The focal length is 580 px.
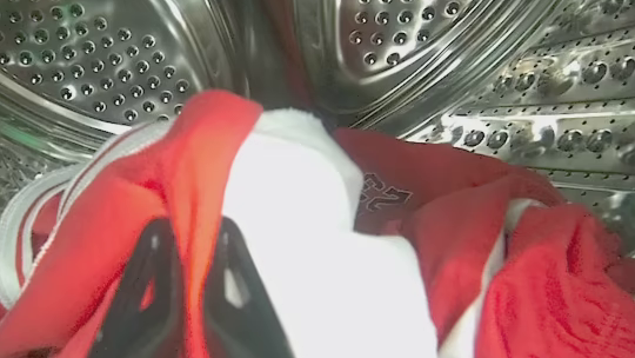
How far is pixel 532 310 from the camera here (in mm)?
156

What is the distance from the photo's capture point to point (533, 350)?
150mm

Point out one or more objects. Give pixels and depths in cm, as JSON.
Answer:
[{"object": "clothes", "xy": [494, 318], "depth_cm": 15.6}]

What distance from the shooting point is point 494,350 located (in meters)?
0.150

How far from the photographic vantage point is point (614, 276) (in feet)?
0.612
